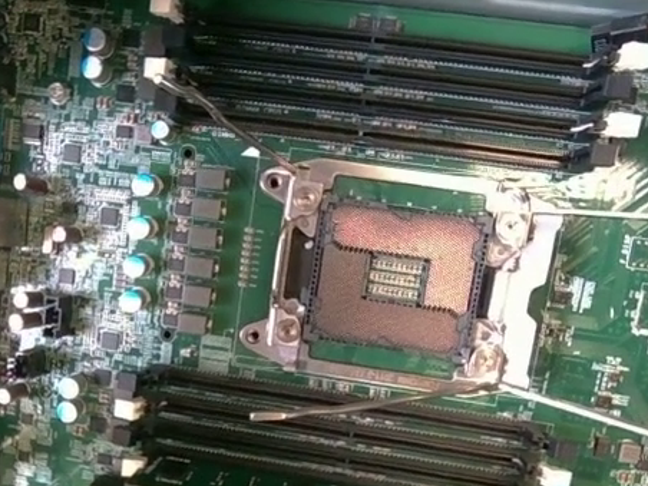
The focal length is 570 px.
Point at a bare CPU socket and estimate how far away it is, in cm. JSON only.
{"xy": [392, 273], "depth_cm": 20.1}
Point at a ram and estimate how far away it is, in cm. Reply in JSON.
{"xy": [228, 479], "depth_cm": 19.8}
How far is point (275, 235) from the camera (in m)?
0.203
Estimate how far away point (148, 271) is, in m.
0.208
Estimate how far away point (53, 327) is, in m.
0.207
